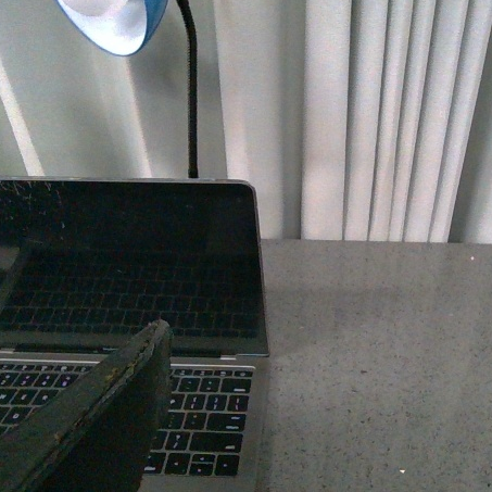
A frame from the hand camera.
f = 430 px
depth from camera for the blue desk lamp at (116,8)
1) 0.174 m
2) 0.085 m
3) 0.354 m
-> 3) 0.354 m
Quick one: in the hand's frame, is the blue desk lamp at (116,8) up or down from the tool line, and how far?
1) up 0.056 m
2) down 0.056 m
-> 1) up 0.056 m
Please report the left/right offset of the blue desk lamp at (116,8) from the gripper.
1) right 0.165 m
2) left 0.165 m
-> 2) left 0.165 m
